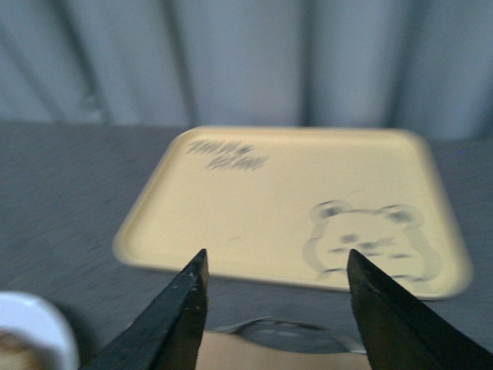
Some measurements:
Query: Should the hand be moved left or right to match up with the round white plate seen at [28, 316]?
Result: Easy: left.
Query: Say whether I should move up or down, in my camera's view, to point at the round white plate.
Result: Direction: down.
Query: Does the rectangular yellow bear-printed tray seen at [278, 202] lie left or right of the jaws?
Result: Looks like right.
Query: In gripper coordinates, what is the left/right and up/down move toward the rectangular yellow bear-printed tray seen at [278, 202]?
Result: Move the gripper 25 millimeters right and 109 millimeters down.
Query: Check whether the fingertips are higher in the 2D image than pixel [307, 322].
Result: Yes.
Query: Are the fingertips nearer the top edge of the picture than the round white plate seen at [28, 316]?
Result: Yes.
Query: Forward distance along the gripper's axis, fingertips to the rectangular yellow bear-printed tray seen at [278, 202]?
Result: I'd say 204 millimeters.
